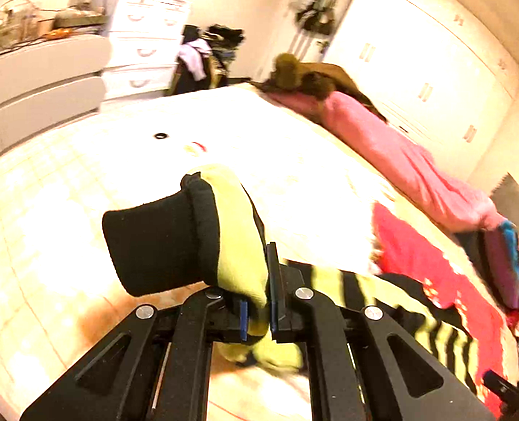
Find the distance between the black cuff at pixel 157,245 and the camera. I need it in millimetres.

83mm.

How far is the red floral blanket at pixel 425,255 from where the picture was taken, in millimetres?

433mm.

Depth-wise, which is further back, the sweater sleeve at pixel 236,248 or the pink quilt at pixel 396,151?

The pink quilt.

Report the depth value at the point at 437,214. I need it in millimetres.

661mm.

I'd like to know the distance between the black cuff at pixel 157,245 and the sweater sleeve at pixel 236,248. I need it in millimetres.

33mm.

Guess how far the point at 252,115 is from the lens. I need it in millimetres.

614mm.

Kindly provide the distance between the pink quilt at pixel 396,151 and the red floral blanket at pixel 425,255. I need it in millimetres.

455mm.

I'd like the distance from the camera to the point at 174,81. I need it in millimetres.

1206mm.

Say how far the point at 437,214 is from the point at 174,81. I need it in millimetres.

1616mm.

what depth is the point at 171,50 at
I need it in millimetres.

1005mm.

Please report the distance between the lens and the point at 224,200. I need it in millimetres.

93mm.

